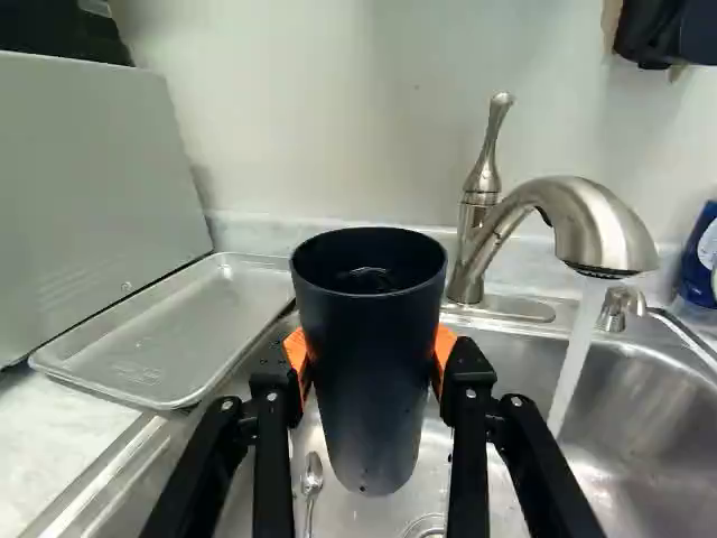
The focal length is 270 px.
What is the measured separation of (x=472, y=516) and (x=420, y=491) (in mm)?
381

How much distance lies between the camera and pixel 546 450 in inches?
3.85

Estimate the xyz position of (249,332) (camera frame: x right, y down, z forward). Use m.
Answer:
(-0.165, 0.073, 0.367)

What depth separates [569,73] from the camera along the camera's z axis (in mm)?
349

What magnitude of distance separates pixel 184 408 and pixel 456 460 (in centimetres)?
27.9

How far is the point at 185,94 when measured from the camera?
1.556ft

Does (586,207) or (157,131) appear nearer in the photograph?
(586,207)

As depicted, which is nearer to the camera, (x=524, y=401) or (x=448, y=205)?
(x=524, y=401)

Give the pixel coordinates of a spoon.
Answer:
(313, 478)

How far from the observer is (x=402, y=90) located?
1.315ft

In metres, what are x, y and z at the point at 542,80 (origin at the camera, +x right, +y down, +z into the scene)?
(0.237, -0.272, 0.360)

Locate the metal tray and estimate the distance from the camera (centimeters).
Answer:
[185,325], 38.0 centimeters

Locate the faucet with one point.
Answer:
(595, 231)

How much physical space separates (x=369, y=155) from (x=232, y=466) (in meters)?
0.451

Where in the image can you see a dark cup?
(372, 391)

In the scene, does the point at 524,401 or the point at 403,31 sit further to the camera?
the point at 403,31

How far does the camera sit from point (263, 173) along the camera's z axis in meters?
0.509

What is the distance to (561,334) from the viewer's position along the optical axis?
364 millimetres

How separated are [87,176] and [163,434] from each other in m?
0.324

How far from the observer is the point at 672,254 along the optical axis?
0.396 metres

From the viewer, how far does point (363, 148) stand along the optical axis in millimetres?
451

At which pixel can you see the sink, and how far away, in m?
(627,420), 0.355 m
